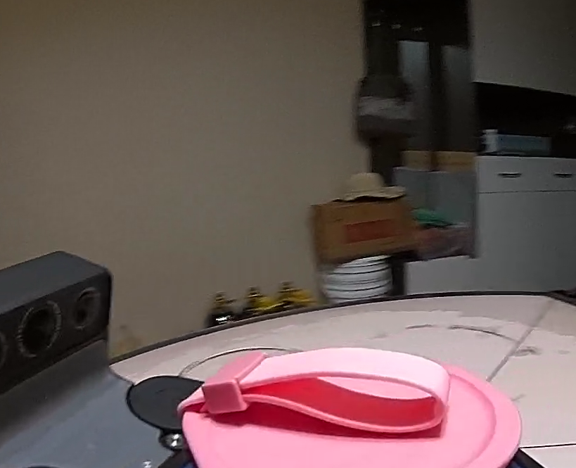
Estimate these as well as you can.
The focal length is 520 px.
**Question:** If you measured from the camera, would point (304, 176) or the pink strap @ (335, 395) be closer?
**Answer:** the pink strap @ (335, 395)

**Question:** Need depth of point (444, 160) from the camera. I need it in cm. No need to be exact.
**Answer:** ~250 centimeters

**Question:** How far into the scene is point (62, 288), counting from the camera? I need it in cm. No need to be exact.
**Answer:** ~19 centimeters

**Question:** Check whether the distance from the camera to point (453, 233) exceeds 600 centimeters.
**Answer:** no

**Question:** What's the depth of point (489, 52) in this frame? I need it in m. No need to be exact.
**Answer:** ~2.28 meters

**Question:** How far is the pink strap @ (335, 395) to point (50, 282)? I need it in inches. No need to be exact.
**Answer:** ~5 inches

